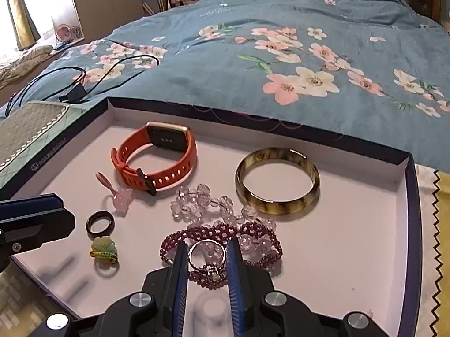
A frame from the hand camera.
**Question:** If the gripper is at the image centre, which way, left or right, must it move in the image to get away from the tray @ column 352, row 254?
A. right B. left
**Answer:** B

**Question:** If I push the tray @ column 352, row 254 from its left side, will it move toward the centre or away from the centre of the photo?
A. toward the centre B. away from the centre
**Answer:** B

